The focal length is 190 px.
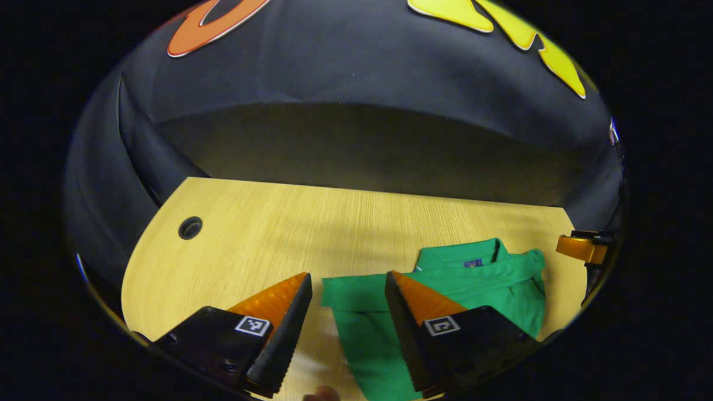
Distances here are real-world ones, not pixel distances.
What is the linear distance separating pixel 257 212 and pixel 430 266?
0.287 meters

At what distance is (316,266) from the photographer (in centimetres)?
23.1

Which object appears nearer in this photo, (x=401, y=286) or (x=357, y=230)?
(x=401, y=286)

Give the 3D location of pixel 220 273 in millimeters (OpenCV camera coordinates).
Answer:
(-193, 118, 199)

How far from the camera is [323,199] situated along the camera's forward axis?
318mm

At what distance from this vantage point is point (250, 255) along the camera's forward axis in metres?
0.229

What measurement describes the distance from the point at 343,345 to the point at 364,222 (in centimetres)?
20.1

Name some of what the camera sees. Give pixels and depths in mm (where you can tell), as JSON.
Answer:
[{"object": "black cloth wall", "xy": [354, 90]}, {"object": "table", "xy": [307, 220], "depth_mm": 283}]

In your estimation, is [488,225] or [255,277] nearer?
[255,277]

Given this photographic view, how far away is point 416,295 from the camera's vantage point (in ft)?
0.338

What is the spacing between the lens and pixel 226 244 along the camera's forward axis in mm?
235

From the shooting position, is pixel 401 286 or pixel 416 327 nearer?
pixel 416 327

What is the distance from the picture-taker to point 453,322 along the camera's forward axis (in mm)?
63

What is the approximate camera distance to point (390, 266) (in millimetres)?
238

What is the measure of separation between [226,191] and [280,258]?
0.211m

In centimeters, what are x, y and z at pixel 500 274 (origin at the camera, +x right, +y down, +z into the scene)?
(23.7, 13.6, 22.1)

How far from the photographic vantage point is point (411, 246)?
264 mm

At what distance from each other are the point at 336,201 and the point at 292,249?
118 mm
